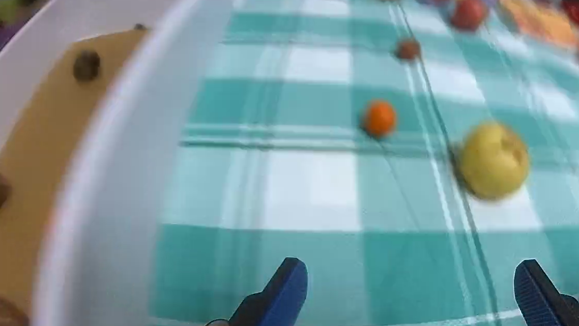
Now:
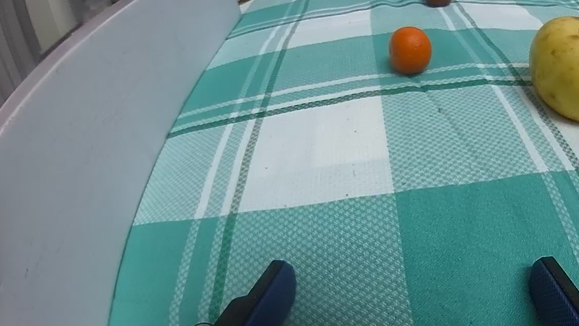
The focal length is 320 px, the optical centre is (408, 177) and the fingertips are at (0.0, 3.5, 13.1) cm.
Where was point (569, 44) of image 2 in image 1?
[489, 149]
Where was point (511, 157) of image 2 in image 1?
[433, 218]
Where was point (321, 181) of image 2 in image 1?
[312, 214]
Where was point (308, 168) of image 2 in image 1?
[303, 203]
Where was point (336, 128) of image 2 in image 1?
[322, 175]
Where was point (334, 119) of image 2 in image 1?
[321, 166]
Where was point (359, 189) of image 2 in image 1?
[337, 224]
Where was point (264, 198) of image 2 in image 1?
[272, 221]
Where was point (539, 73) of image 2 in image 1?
[464, 160]
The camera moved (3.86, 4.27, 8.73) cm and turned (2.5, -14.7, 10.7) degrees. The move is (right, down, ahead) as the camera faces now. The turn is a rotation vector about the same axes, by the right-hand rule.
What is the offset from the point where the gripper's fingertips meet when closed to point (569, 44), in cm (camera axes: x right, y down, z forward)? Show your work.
Same point in image 1: (489, 149)
Lens distortion: too large to triangulate
Estimated depth ≈ 14.6 cm
Right of the camera ≈ 8.7 cm
Down from the camera ≈ -7.2 cm
From the fingertips = (right, down, depth) - fingertips = (8.7, -7.2, 14.6) - (0.0, 3.5, 13.1) = (8.7, -10.7, 1.5) cm
Between the fingers? no
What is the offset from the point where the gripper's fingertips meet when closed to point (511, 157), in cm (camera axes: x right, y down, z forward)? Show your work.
Same point in image 1: (433, 218)
Lens distortion: small
Corrected for the turn = (433, 218) rotated by (-2.5, 14.7, -10.7) degrees = (528, 221)
Parallax in y = 221 - 157 = 64 px
Pixels from centre = 221 - 177 = 44 px
Depth = (focal length * move down - pixels from centre * move ahead) / parallax = (320 * 4.27 - 44 * 8.73) / 64 = (1366.4 - 384.12) / 64 = 982.28 / 64 = 15.3 cm
Right of the camera ≈ 5.2 cm
Down from the camera ≈ -1.0 cm
From the fingertips = (right, down, depth) - fingertips = (5.2, -1.0, 15.3) - (0.0, 3.5, 13.1) = (5.2, -4.5, 2.2) cm
Between the fingers? no
